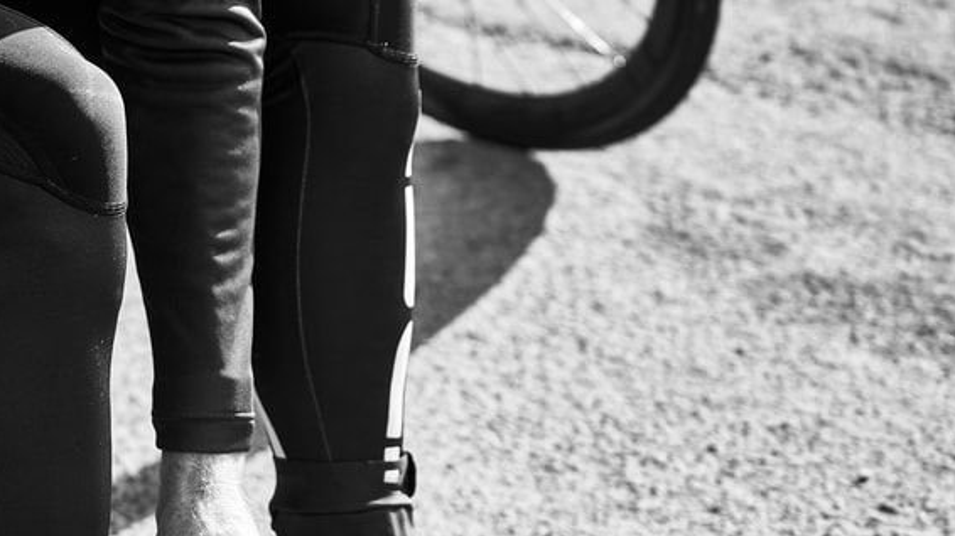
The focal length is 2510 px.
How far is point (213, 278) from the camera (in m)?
1.473
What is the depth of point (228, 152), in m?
1.476
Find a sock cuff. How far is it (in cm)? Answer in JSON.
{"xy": [341, 486], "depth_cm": 161.4}
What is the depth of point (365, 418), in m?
1.614
